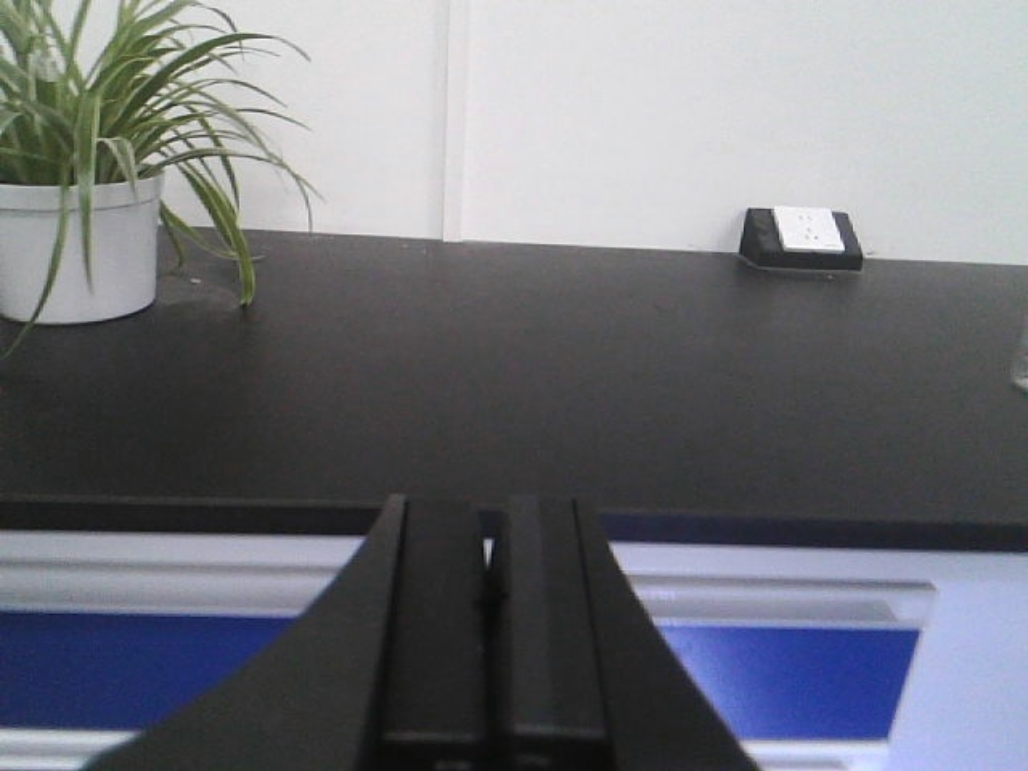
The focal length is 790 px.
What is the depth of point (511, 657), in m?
0.082
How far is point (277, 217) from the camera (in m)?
1.131
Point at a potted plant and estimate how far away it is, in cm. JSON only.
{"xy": [93, 132], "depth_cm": 64.0}
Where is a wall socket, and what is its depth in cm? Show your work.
Location: (805, 228)
Edge pixels: (778, 230), (839, 230)
Span in pixels = 839 - 778 = 61 px
Physical span ≈ 9.0 cm
Depth = focal length · physical span / span in pixels = 790 · 9.0 / 61 = 116.6 cm
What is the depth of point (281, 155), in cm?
107.0
